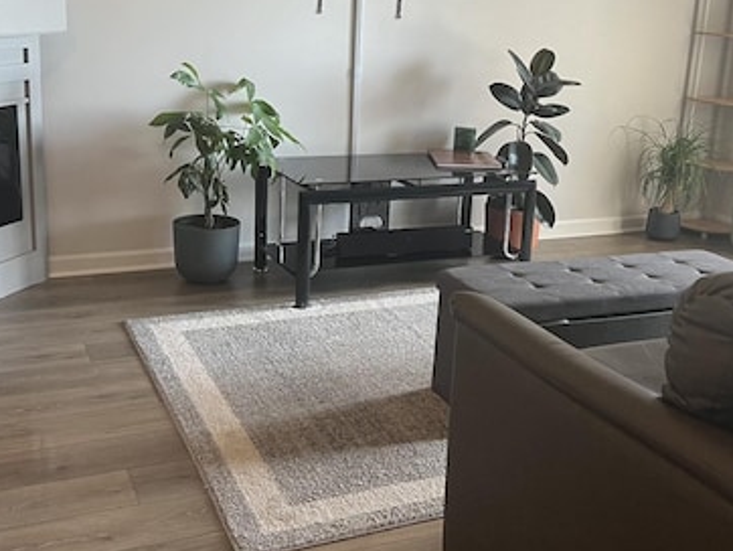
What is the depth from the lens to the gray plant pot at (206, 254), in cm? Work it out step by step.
Edge pixels: (202, 214), (202, 285)
Real size across the line of sight ≈ 30.5 cm
Size in pixels = 285 − 214 = 71 px
Focal length ≈ 960 px
Depth = focal length × real size ÷ size in pixels = 960 × 30.5 ÷ 71 = 412.4 cm
